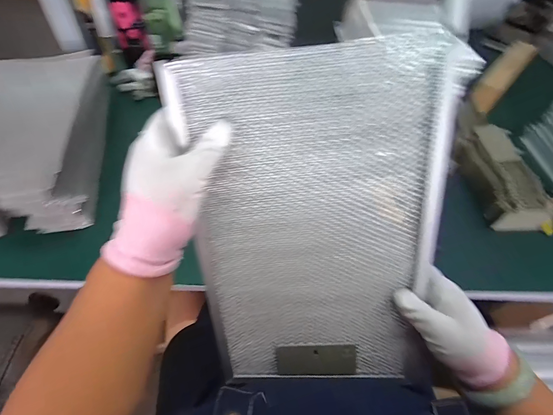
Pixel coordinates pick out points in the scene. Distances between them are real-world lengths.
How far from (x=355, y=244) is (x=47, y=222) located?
48.4 cm

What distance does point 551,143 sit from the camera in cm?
65.1

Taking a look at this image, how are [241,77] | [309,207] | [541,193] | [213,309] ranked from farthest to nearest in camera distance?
[541,193] → [213,309] → [309,207] → [241,77]

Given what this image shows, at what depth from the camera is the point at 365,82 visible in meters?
0.24

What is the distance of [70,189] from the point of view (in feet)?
1.45

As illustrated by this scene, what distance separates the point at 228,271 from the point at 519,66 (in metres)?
0.89

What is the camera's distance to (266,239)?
28.8cm

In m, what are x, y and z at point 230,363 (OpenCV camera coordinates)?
(-0.052, 0.176, 0.336)

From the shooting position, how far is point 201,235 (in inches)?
10.79

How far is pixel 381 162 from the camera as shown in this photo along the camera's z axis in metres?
0.27

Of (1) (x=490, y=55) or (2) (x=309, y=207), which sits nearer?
(2) (x=309, y=207)

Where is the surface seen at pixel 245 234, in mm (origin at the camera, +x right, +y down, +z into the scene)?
(-30, 26, 283)

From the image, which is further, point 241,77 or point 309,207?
point 309,207

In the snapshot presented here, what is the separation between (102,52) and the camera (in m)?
0.71

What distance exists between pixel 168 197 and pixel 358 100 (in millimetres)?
164

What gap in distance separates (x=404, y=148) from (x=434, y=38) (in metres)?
0.08

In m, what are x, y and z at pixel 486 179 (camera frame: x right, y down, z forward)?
(0.376, -0.050, 0.586)

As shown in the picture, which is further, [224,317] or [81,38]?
[81,38]

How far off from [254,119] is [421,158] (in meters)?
0.15

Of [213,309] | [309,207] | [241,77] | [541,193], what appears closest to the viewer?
[241,77]

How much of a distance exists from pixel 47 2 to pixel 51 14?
1.8 cm

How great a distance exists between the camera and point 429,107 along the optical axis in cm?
25.6

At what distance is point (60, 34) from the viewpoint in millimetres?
549
